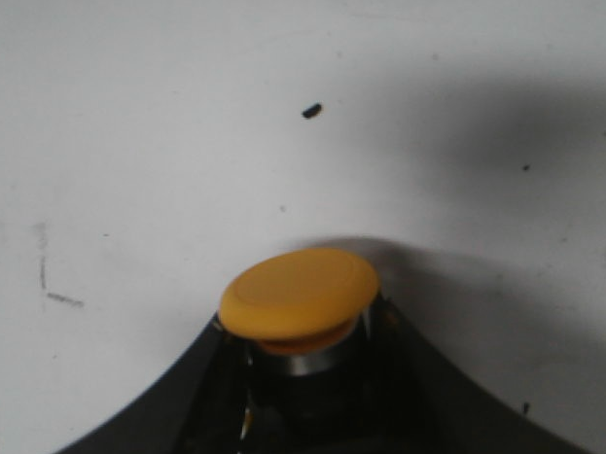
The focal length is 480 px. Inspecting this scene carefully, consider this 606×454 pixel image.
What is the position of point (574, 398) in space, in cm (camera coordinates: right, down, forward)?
(7.3, 4.6, 13.1)

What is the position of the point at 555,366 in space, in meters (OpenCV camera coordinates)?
(0.068, 0.038, 0.132)

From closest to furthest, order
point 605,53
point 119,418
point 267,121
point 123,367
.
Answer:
point 119,418
point 605,53
point 267,121
point 123,367

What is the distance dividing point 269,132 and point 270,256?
0.039 metres

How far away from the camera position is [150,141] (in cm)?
15.8

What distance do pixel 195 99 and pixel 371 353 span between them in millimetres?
95

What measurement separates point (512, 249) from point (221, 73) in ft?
0.325

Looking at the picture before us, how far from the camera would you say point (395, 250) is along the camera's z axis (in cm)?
14.0

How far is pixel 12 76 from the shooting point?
172 mm

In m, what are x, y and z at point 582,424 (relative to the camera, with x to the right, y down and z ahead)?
(0.075, 0.053, 0.132)

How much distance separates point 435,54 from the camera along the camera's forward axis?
0.422 ft

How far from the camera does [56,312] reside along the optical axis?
18.1 cm

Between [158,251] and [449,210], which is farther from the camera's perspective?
[158,251]

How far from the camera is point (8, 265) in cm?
18.4

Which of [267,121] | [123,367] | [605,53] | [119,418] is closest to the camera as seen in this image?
[119,418]

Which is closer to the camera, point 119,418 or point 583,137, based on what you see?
point 119,418

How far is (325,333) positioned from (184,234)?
7.7 cm

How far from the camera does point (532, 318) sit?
0.431 feet

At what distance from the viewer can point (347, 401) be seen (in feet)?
0.331

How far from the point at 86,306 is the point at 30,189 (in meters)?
0.048

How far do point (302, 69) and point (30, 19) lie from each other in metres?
0.102

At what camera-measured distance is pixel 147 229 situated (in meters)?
0.164

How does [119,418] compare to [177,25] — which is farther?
[177,25]
